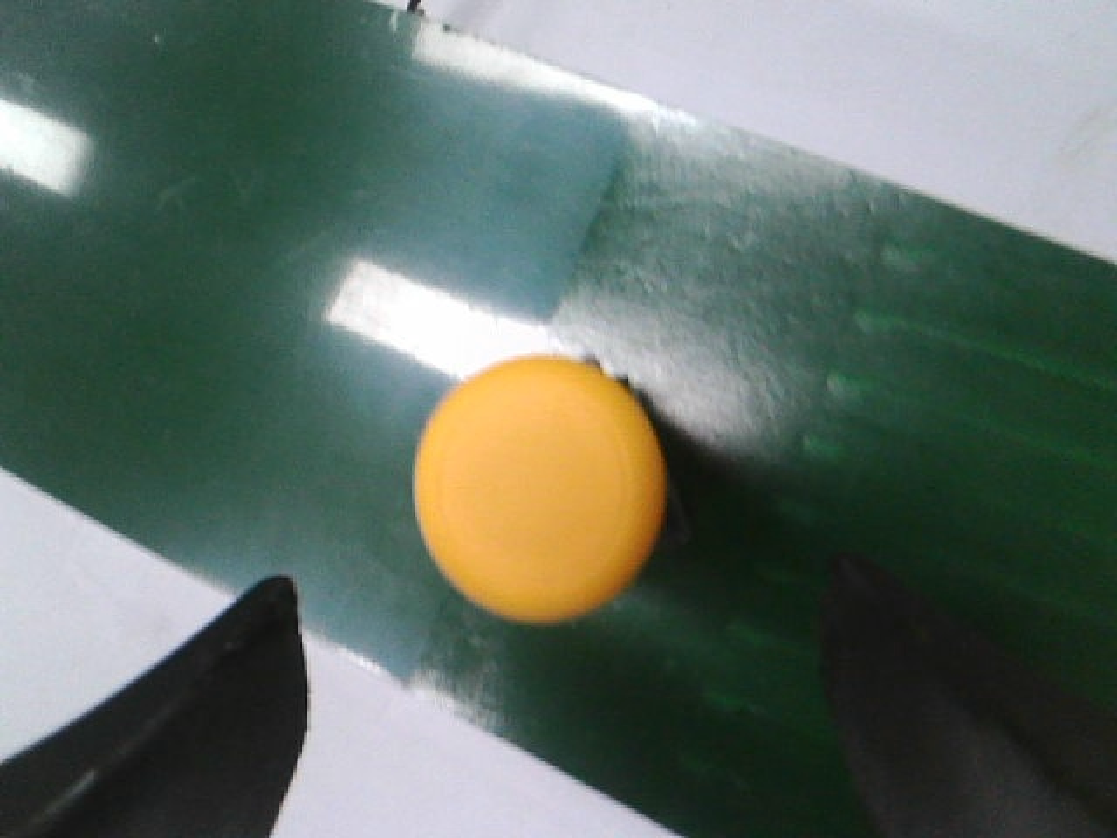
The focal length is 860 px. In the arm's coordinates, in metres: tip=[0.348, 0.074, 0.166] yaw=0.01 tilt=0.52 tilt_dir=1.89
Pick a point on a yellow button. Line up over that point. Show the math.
Yellow button: at (541, 475)
Spot straight below the gripper: (585, 626)
Gap right in the picture ≈ -0.006 m
Gap up in the picture ≈ 0.021 m
Picture right, in the arm's axes = (cos(yaw), sin(yaw)) = (cos(0.01), sin(0.01)) = (1.000, 0.010)
Picture up, in the arm's axes = (-sin(yaw), cos(yaw)) = (-0.010, 1.000)
Move = gap right × picture right + gap up × picture up = -0.006 × (1.000, 0.010) + 0.021 × (-0.010, 1.000) = (-0.006, 0.021) m
New position = tip + move = (0.348, 0.074) + (-0.006, 0.021) = (0.342, 0.095) m
Length of the move = √((-0.006)² + 0.021²) = 0.022 m
Lined up to begin with (within 0.02 m)? 0.022 ≥ 0.02, so no
